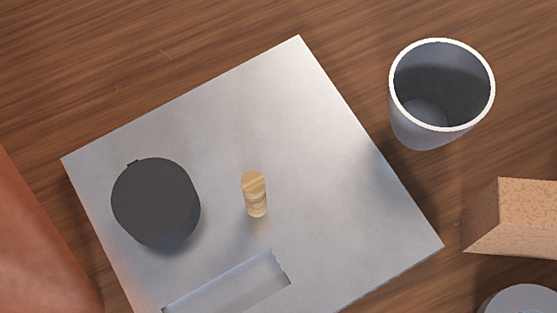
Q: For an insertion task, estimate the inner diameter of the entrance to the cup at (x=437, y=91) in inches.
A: 2.4
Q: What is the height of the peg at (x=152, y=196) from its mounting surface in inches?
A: 1.3
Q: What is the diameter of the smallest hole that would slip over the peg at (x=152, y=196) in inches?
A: 2.1
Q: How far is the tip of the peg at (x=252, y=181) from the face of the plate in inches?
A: 2.2
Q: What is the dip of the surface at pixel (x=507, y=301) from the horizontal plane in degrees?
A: 0
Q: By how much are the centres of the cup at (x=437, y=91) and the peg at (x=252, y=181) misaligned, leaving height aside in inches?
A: 5.4
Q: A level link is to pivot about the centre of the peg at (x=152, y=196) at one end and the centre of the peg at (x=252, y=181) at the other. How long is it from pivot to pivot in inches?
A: 2.6
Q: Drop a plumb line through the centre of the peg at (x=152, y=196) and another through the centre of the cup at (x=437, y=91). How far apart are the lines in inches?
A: 7.8
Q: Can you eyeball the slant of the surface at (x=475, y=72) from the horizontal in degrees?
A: 84
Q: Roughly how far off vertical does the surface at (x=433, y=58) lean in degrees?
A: 8
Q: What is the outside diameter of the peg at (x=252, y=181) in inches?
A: 0.6
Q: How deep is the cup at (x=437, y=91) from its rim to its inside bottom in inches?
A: 2.5
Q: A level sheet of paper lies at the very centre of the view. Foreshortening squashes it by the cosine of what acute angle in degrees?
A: 20
